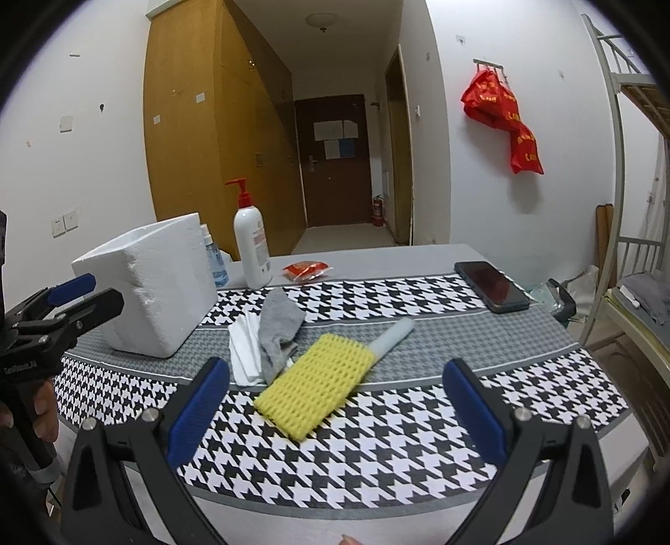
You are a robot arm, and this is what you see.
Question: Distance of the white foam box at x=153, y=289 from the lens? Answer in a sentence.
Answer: From the lens, the white foam box at x=153, y=289 is about 26.3cm away.

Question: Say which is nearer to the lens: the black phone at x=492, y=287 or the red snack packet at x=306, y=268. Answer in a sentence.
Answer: Comparing the black phone at x=492, y=287 with the red snack packet at x=306, y=268, the nearer to the camera is the black phone.

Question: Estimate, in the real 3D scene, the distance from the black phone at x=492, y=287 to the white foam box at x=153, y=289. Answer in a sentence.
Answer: The distance separating the black phone at x=492, y=287 and the white foam box at x=153, y=289 is roughly 48.5cm.

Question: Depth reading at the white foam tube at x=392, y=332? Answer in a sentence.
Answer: Looking through the camera, the white foam tube at x=392, y=332 is about 28.9cm away.

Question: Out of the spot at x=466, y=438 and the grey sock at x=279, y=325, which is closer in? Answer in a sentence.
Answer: Of the spot at x=466, y=438 and the grey sock at x=279, y=325, the lower depth value goes to the spot at x=466, y=438.

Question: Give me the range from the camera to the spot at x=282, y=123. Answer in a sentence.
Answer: The z-distance from the camera to the spot at x=282, y=123 is 257.5cm.

